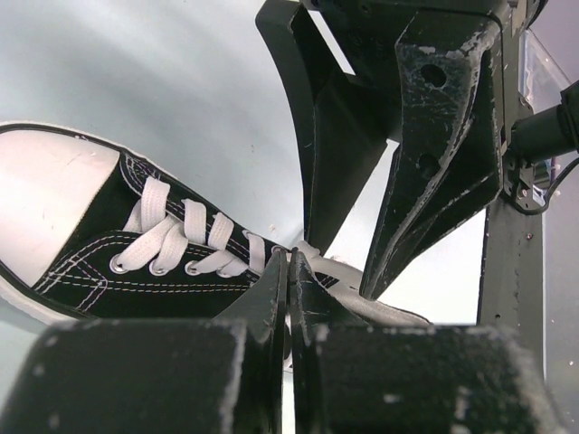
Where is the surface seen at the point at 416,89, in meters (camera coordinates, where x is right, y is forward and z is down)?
(0.036, 0.102, -0.038)

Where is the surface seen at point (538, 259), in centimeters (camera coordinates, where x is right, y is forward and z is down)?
(31.5, 44.7, 5.1)

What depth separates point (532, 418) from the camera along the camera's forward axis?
0.097ft

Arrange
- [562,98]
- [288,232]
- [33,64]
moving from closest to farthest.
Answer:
[33,64], [288,232], [562,98]

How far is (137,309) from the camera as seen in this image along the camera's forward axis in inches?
6.53

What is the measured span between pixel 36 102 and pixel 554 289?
1.869 ft

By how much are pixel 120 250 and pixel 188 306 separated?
44 millimetres

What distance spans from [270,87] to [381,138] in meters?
0.124

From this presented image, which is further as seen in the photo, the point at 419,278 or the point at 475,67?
the point at 419,278

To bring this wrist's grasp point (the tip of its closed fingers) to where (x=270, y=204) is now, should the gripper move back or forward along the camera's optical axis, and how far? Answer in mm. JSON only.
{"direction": "forward", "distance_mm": 105}

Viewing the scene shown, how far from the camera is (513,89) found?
123 millimetres

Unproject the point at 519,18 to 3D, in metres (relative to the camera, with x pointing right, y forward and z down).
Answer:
(0.064, 0.098, -0.056)

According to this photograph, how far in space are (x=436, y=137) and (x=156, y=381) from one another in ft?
0.345

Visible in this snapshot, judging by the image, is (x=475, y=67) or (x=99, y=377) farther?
(x=475, y=67)

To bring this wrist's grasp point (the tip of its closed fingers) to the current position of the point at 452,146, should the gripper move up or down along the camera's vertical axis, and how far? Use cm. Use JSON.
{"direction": "up", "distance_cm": 4.0}

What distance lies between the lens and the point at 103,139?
0.174 meters

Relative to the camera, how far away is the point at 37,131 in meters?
0.152

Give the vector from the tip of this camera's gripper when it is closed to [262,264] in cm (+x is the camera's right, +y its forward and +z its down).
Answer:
(-1.2, 1.9, 0.4)

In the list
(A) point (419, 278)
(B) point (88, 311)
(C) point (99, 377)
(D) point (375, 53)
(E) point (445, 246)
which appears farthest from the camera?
(E) point (445, 246)

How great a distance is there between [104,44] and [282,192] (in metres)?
0.147

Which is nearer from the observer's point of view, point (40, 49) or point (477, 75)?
point (477, 75)

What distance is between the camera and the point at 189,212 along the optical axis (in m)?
0.162

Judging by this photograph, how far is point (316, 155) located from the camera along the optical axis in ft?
0.528

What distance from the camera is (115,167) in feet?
0.532

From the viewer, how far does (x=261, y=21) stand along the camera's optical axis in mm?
130

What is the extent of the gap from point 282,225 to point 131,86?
0.133 m

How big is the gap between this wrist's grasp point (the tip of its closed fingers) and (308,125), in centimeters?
6.0
